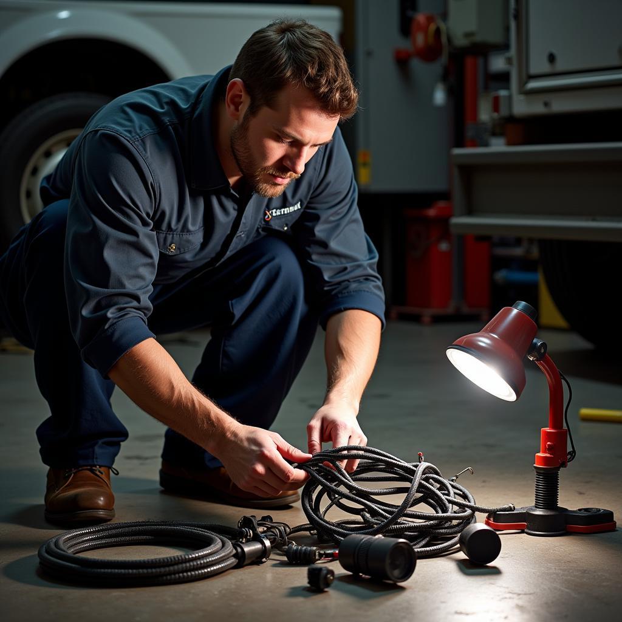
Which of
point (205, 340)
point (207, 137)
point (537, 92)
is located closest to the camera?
point (207, 137)

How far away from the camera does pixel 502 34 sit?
482 cm

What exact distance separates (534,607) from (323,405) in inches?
20.9

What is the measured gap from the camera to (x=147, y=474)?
229 cm

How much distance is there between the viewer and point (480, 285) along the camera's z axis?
537cm

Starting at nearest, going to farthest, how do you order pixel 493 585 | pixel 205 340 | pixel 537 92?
pixel 493 585 → pixel 537 92 → pixel 205 340

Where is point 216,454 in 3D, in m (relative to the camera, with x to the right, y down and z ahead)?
(-0.15, 0.23, 1.65)

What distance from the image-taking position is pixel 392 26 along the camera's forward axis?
16.9 feet

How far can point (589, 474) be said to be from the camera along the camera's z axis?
2.22 meters

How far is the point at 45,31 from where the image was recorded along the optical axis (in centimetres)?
414

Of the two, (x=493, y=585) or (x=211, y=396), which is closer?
(x=493, y=585)

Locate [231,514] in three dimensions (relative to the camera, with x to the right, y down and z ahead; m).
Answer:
(-0.15, 0.39, 1.98)

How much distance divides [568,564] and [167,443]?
0.90 meters

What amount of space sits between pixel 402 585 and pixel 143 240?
703mm

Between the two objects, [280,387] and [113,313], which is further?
[280,387]

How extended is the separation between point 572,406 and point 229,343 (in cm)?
134

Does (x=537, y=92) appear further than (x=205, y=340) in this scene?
No

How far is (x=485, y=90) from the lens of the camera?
17.4ft

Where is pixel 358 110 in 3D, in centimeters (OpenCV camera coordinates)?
(23, -98, 501)

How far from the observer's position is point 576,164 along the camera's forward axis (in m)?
3.17

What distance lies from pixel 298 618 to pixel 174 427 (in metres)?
0.41

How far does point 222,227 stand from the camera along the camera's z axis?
1.97 m

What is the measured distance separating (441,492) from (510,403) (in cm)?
137
